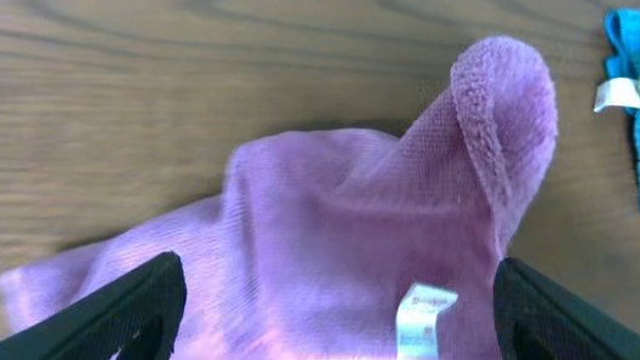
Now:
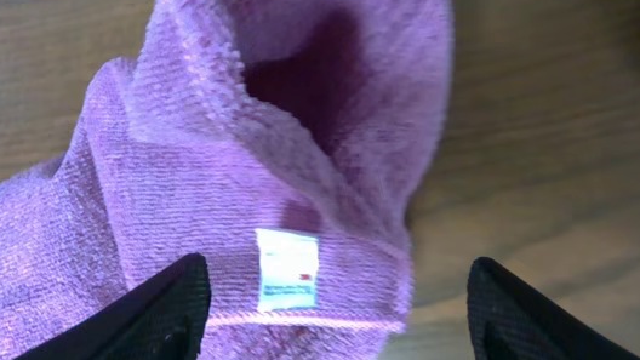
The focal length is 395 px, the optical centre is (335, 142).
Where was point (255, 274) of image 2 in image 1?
[391, 326]
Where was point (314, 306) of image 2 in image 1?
[436, 355]
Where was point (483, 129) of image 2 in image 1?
[525, 224]
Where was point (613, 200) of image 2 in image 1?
[615, 289]
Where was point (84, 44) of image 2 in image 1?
[193, 102]
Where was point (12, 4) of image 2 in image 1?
[123, 53]
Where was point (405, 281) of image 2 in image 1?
hidden
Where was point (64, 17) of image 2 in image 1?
[176, 75]
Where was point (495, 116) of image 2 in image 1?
[533, 216]
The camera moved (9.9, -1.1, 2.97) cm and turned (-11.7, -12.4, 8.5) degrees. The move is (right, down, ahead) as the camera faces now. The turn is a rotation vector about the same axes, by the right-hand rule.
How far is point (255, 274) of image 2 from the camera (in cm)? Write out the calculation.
Same point in image 1: (391, 326)
Lens distortion: small
Without the rotation = (391, 326) rotated by (11.7, 12.4, -8.5) degrees = (496, 227)
Shift in x = 496 − 255 = 241 px
Pixels from centre = 496 − 335 = 161 px
Depth = (focal length × move right − pixels from centre × move ahead) / shift = (395 × 9.9 − 161 × 2.97) / 241 = (3910.5 − 478.17) / 241 = 3432.33 / 241 = 14.2 cm
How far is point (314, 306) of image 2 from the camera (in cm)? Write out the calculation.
Same point in image 1: (436, 355)
Lens distortion: small
Without the rotation = (436, 355) rotated by (11.7, 12.4, -8.5) degrees = (547, 251)
Shift in x = 547 − 314 = 233 px
Pixels from centre = 547 − 335 = 212 px
Depth = (focal length × move right − pixels from centre × move ahead) / shift = (395 × 9.9 − 212 × 2.97) / 233 = (3910.5 − 629.64) / 233 = 3280.86 / 233 = 14.1 cm
